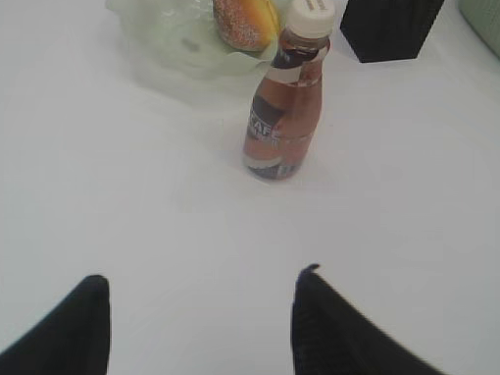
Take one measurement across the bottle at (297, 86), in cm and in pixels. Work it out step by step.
Real span: about 4.7 cm
Edges: (263, 79), (320, 92)
Span in the image = sqrt((320 - 263)^2 + (92 - 79)^2) = 58 px
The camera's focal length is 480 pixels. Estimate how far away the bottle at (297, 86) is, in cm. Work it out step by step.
Depth = focal length * real span / span in the image = 480 * 4.7 / 58 = 38.9 cm
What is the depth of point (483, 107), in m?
0.529
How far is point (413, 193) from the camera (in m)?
0.452
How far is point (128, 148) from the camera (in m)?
0.470
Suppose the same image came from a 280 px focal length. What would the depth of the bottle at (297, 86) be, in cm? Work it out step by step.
Depth = focal length * real span / span in the image = 280 * 4.7 / 58 = 22.7 cm
